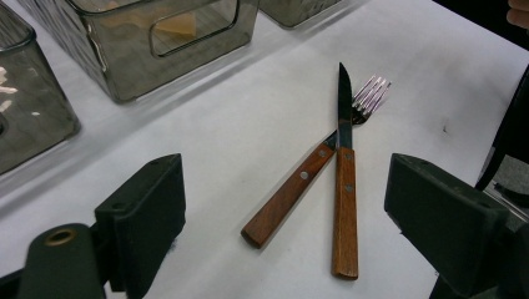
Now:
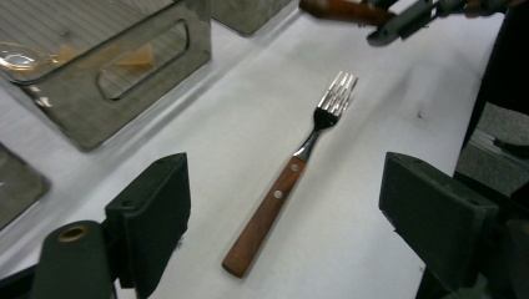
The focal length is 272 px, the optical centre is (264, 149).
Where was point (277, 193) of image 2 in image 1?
[303, 174]
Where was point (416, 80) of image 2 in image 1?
[443, 97]
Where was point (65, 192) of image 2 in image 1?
[94, 137]
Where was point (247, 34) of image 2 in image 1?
[287, 26]
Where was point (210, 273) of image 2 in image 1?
[228, 239]
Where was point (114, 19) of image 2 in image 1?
out of view
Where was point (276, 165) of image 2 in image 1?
[303, 149]
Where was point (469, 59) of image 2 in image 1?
[497, 86]
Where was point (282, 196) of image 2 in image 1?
[308, 177]
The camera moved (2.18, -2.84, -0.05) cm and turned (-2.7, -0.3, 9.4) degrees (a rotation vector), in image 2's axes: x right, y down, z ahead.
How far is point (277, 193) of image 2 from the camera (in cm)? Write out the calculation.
In image 1: (303, 174)
Lens distortion: small
Without the rotation = (303, 174) rotated by (2.7, 0.3, -9.4) degrees = (307, 154)
Shift in y = 154 - 193 = -39 px
Pixels from centre = 154 - 149 = 5 px
Depth = (focal length × move down - pixels from centre × move ahead) / shift = (272 × (-2.84) - 5 × (-0.05)) / (-39) = (-772.48 - (-0.25)) / (-39) = -772.23 / (-39) = 19.8 cm
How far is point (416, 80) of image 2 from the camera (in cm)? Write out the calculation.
In image 1: (443, 97)
Lens distortion: small
Without the rotation = (443, 97) rotated by (2.7, 0.3, -9.4) degrees = (435, 54)
Shift in y = 54 - 80 = -26 px
Pixels from centre = 54 - 149 = -95 px
Depth = (focal length × move down - pixels from centre × move ahead) / shift = (272 × (-2.84) - (-95) × (-0.05)) / (-26) = (-772.48 - 4.75) / (-26) = -777.23 / (-26) = 29.9 cm
